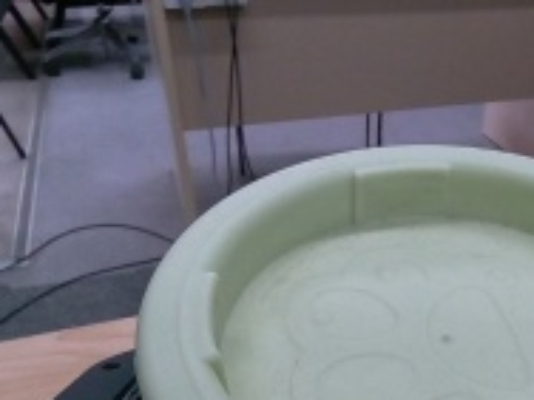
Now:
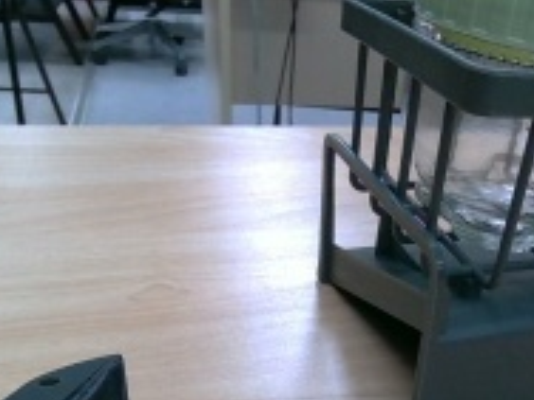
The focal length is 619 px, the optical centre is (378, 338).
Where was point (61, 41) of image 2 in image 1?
[9, 55]
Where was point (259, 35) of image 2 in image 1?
[202, 59]
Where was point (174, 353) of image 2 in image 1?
out of view
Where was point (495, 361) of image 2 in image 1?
out of view
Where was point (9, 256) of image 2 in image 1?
out of view
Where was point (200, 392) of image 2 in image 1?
out of view
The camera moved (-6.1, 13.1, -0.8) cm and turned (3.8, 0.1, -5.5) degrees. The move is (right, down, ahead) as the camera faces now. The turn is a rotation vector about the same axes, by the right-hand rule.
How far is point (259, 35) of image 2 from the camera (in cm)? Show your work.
Match in image 1: (202, 59)
Lens distortion: small
Corrected for the turn = (202, 59) rotated by (-3.8, -0.1, 5.5) degrees = (231, 92)
Shift in y = 92 - 35 = 57 px
Pixels from centre = 92 - 338 = -246 px
Depth = (focal length · move down - pixels from centre · move ahead) / shift = (619 · 13.1 - (-246) · (-0.8)) / 57 = (8108.9 - 196.8) / 57 = 7912.1 / 57 = 138.8 cm
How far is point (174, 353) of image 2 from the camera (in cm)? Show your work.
Match in image 1: out of view, so can't triangulate
Estimated depth ≈ 20.4 cm
